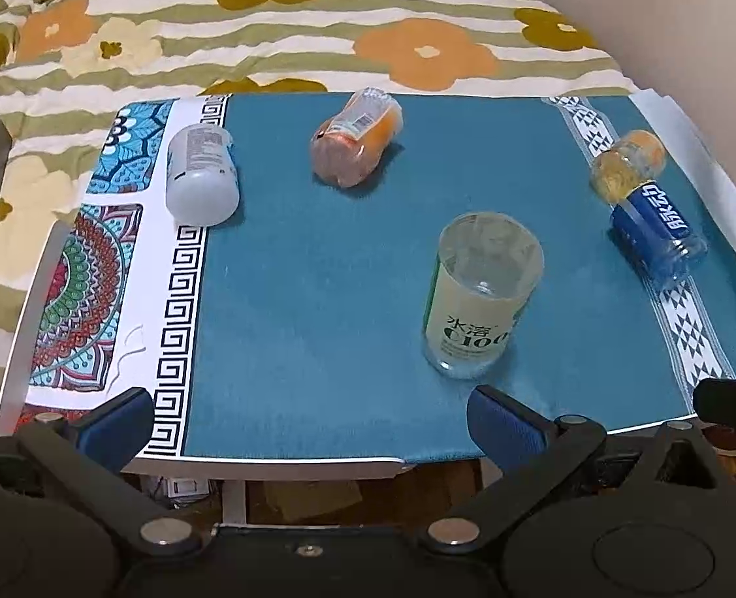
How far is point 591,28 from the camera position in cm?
112.2

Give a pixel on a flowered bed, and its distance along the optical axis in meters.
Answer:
(255,10), 0.949 meters

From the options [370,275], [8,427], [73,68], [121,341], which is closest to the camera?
[8,427]

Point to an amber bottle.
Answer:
[627,164]

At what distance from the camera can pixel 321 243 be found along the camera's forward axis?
40.0cm

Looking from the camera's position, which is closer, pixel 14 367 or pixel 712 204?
pixel 14 367

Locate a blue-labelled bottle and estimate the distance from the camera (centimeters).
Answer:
[657,232], 37.2 centimeters

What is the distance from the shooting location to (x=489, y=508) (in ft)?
0.226

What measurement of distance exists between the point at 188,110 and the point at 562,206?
1.331 ft

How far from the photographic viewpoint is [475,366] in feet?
1.078

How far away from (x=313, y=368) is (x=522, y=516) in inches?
11.10

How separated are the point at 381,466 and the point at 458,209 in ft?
0.783

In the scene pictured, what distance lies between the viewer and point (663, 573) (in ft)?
0.158

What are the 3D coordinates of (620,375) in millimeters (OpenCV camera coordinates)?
(206, 62, 356)

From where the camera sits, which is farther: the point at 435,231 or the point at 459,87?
the point at 459,87

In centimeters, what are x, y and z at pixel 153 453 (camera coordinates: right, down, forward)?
(-13.6, 10.2, 28.4)

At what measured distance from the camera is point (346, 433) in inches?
12.50

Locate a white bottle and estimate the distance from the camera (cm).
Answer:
(201,173), 35.4 cm

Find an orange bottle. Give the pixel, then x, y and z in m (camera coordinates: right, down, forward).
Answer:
[356, 138], at (-0.008, -0.132, 0.388)

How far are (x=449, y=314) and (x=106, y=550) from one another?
9.94 inches

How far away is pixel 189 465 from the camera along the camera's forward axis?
28.8cm

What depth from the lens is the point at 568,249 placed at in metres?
0.419
